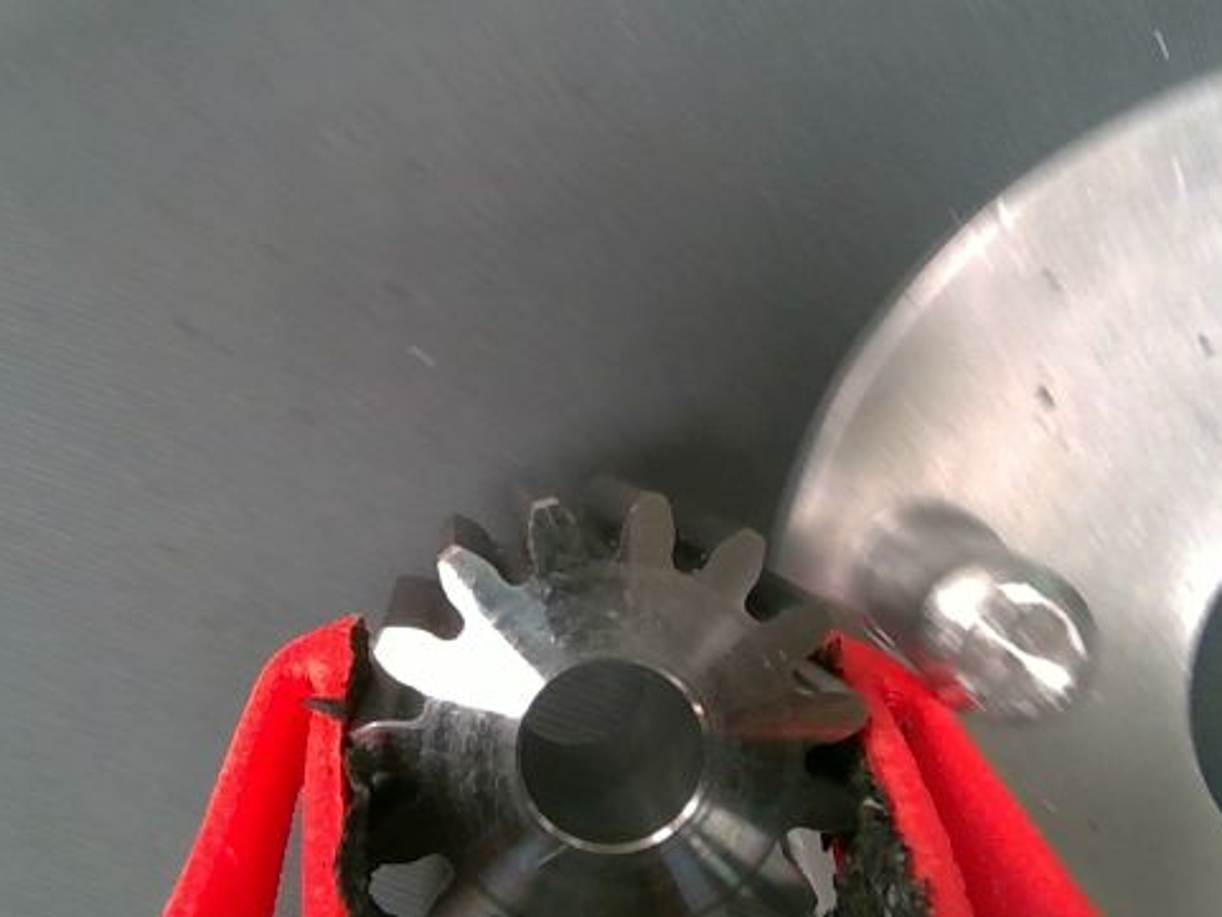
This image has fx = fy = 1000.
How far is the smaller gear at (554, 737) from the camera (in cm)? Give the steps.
Physical size ≈ 3.7 cm
Endpoints: (364, 710), (814, 775)
Size in the image = √((814 − 364)² + (775 − 710)²) = 455 px
Depth = focal length × physical size ÷ size in the image = 1000 × 3.7 ÷ 455 = 8.1 cm
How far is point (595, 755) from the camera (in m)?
0.078
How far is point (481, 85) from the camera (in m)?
0.121
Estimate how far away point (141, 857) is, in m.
0.133
